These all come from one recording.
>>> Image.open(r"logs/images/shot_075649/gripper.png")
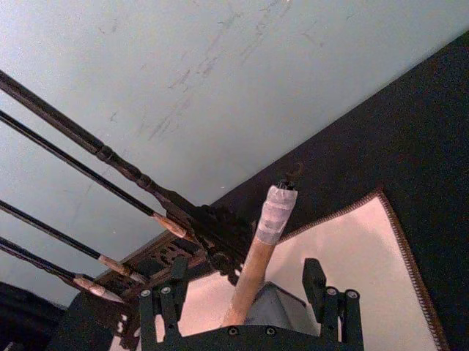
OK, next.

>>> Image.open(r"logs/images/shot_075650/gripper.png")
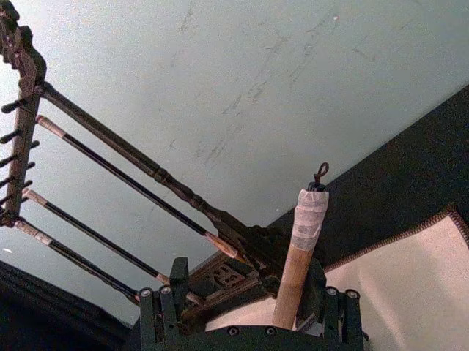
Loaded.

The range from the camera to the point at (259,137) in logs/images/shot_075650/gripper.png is 41.5cm.
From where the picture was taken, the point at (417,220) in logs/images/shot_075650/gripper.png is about 25.4cm away.
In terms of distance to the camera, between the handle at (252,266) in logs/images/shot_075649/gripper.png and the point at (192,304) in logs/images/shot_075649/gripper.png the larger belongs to the point at (192,304) in logs/images/shot_075649/gripper.png.
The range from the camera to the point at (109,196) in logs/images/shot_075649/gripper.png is 55.4cm.
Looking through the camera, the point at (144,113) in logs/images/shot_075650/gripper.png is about 43.9cm away.
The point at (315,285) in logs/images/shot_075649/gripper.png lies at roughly 14.5cm from the camera.
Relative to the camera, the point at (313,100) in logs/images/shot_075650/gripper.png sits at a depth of 36.1cm.
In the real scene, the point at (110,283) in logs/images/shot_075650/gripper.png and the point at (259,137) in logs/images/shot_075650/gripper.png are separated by 29.4cm, point to point.
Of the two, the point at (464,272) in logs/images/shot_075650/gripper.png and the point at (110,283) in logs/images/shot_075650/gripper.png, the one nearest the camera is the point at (464,272) in logs/images/shot_075650/gripper.png.
